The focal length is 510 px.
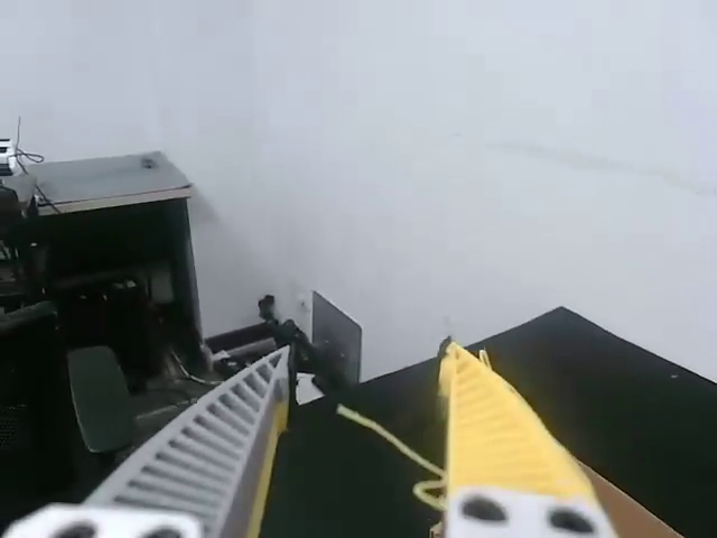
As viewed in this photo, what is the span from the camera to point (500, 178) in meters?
0.780

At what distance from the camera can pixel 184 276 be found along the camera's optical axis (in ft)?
5.719

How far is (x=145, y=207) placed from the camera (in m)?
1.615

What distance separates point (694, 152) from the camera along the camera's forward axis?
55.1 cm

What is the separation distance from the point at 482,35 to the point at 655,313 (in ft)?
1.470

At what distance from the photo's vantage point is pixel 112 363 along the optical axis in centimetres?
86.0

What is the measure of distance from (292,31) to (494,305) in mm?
788

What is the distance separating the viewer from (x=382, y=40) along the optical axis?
36.62 inches

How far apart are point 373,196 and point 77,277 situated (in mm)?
1057

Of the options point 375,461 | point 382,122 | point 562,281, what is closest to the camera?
point 375,461

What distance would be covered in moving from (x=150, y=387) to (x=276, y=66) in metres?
1.101

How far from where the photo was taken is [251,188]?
166.5 centimetres

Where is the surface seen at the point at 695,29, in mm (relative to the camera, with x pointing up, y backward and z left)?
(242, -520, -361)

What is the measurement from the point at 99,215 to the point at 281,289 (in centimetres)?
60.3

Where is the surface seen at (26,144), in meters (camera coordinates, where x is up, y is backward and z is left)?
(0.363, -1.537, 0.955)

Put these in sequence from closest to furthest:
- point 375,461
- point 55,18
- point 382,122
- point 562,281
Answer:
point 375,461 < point 562,281 < point 382,122 < point 55,18

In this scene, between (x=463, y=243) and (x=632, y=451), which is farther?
(x=463, y=243)

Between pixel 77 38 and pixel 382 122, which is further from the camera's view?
pixel 77 38

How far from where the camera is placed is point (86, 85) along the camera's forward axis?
1.506 metres

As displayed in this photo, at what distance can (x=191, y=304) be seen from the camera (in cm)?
178.8

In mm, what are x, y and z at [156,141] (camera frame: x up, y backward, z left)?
(385, -1599, 587)

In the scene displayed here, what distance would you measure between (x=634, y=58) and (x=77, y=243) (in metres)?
1.532

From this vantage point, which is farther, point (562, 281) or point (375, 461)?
point (562, 281)
